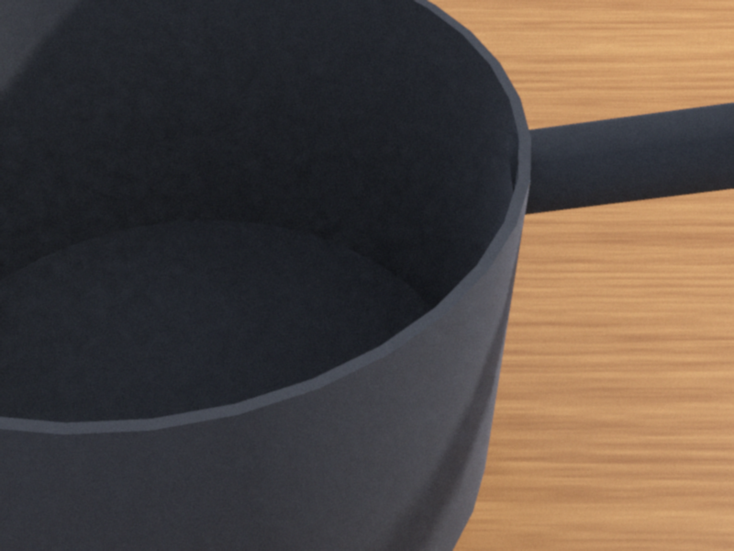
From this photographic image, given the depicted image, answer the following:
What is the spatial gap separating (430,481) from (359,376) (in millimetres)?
65

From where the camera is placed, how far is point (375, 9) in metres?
0.376

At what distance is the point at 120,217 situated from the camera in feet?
1.481

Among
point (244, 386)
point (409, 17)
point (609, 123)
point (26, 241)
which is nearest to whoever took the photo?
point (609, 123)

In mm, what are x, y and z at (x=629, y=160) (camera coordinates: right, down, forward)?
(66, -29, 307)

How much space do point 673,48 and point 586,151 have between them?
0.880 feet

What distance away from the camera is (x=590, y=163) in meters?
0.309

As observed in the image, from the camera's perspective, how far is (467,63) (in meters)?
0.351

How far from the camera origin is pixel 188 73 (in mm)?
417

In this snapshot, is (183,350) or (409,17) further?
(183,350)

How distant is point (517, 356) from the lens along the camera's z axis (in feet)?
1.362

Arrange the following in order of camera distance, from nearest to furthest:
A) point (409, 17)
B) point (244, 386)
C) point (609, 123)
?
1. point (609, 123)
2. point (409, 17)
3. point (244, 386)

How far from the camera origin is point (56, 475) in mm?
253

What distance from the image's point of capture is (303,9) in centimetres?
39.2

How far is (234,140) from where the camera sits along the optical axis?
0.434 m

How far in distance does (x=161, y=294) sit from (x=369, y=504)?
163mm

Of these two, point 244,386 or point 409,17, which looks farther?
point 244,386

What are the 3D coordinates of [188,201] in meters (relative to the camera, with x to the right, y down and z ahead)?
(-0.066, -0.027, 0.453)

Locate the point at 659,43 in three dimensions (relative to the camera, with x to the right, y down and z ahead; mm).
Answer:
(133, -105, 557)

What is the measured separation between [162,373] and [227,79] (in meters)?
0.102

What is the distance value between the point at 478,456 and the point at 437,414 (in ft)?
0.192

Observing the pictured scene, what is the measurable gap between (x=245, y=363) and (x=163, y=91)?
0.098m

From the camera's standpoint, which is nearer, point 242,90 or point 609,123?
point 609,123
